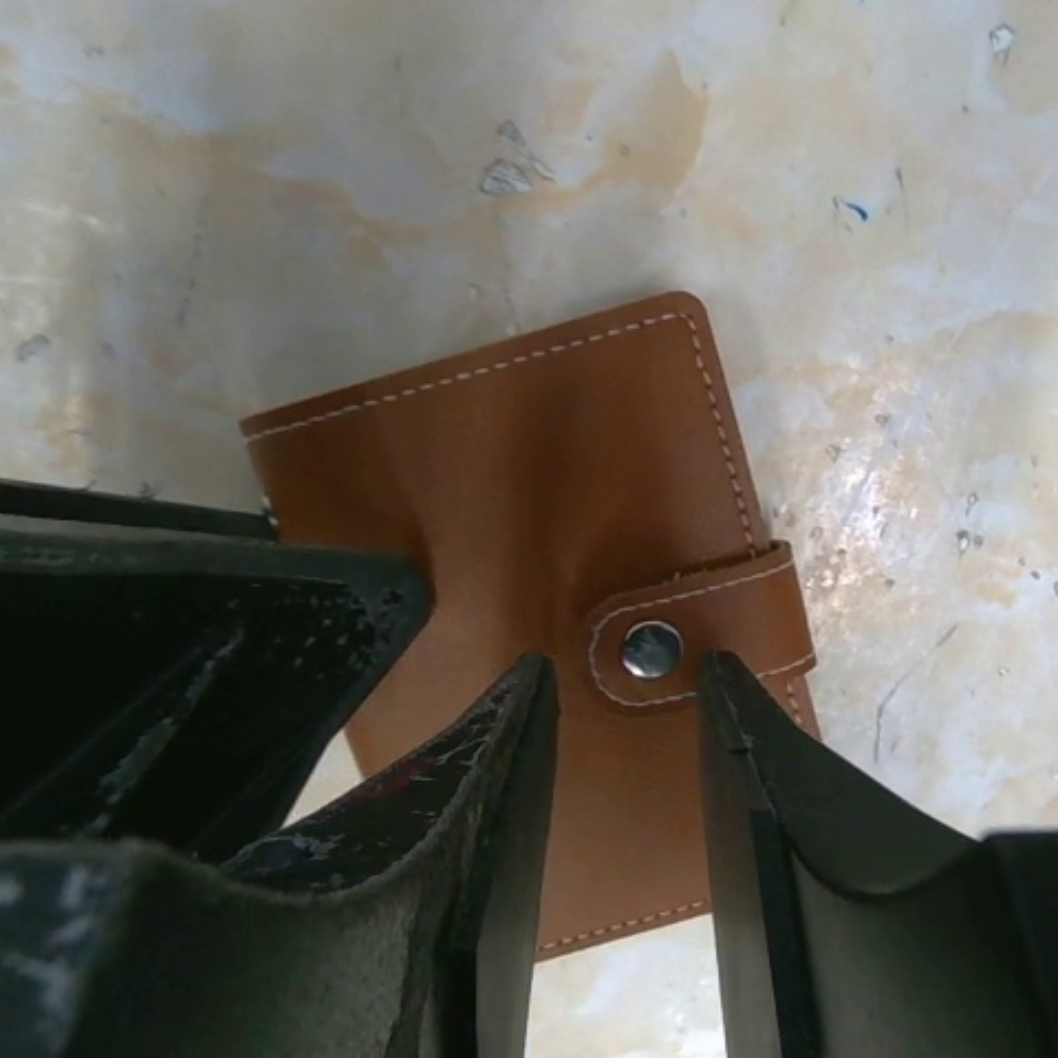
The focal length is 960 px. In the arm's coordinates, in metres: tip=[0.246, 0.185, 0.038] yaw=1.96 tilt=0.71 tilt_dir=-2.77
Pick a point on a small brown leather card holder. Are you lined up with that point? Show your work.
Small brown leather card holder: pixel (527, 463)
Where the gripper would land, going straight down: (630, 650)
Gap right in the image ≈ -0.017 m
Gap up in the image ≈ 0.031 m
Image right, in the arm's axes = (cos(yaw), sin(yaw)) = (cos(1.96), sin(1.96)) = (-0.379, 0.925)
Image up, in the arm's axes = (-sin(yaw), cos(yaw)) = (-0.925, -0.379)
Move = gap right · image right + gap up · image up = -0.017 · (-0.379, 0.925) + 0.031 · (-0.925, -0.379) = (-0.022, -0.027) m
Goal = tip + move = (0.246, 0.185) + (-0.022, -0.027) = (0.224, 0.158) m
Length of the move = √((-0.022)² + (-0.027)²) = 0.035 m
Lined up (within 0.02 m)? 0.035 ≥ 0.02, so no
